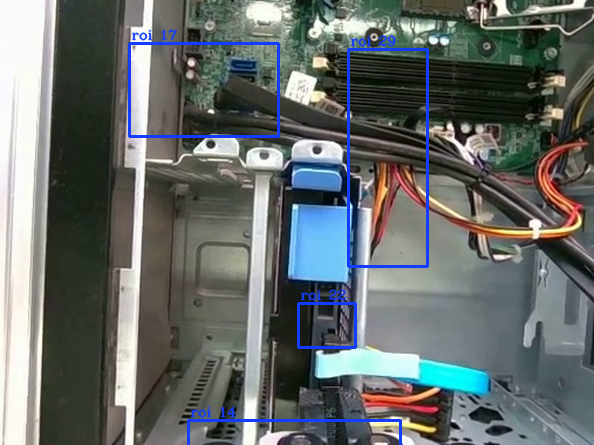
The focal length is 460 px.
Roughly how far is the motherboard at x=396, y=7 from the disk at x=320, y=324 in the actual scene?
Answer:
22.8 cm
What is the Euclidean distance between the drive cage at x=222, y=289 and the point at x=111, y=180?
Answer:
18.2 cm
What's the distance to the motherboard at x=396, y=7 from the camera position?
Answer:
29.9 cm
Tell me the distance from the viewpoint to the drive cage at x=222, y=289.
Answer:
31.4 cm
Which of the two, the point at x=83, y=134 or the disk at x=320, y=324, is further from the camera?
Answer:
the disk at x=320, y=324
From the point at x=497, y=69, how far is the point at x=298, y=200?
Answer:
20.9 cm
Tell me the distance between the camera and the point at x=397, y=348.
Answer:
32.3 cm
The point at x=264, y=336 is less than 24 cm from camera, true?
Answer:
yes
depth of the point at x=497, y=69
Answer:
29.9 cm
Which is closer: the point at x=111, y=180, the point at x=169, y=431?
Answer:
the point at x=111, y=180
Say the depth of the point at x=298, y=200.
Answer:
16.3 cm
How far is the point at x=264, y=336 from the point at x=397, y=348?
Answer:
18.3 cm
